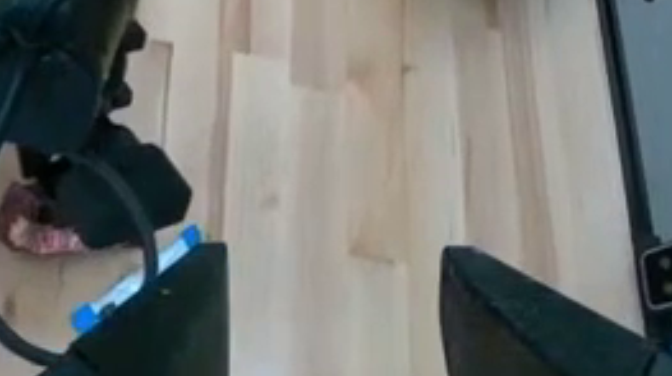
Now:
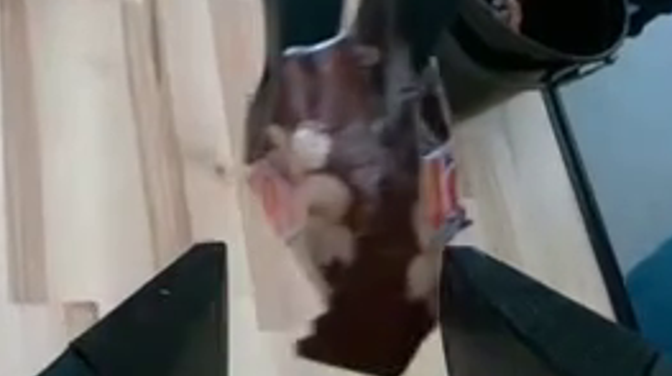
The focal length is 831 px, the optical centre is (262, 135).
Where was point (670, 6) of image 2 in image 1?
out of view
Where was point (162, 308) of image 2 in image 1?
on the gripper
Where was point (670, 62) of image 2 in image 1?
out of view
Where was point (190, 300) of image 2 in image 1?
on the gripper
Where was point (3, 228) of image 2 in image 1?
out of view
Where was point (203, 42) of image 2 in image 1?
out of view
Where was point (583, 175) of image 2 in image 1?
[616, 31]
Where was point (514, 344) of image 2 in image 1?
on the gripper
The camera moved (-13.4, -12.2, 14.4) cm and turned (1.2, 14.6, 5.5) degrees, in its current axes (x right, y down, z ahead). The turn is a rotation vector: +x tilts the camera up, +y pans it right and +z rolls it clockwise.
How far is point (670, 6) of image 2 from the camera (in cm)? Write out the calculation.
Same point in image 1: out of view, so can't triangulate
Depth: about 79.9 cm
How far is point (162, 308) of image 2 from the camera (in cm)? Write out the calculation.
Same point in image 1: it moves with the camera, so can't triangulate
Depth: about 8.4 cm
